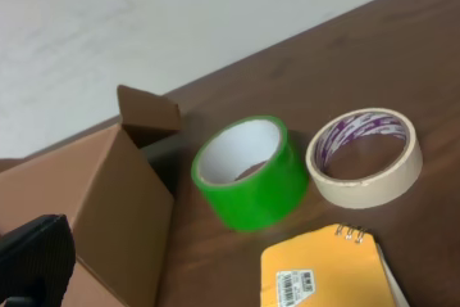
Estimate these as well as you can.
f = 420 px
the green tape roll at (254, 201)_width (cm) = 8
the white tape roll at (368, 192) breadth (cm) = 8
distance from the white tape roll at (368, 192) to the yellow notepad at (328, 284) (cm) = 8
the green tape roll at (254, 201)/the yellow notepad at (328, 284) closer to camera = yellow notepad
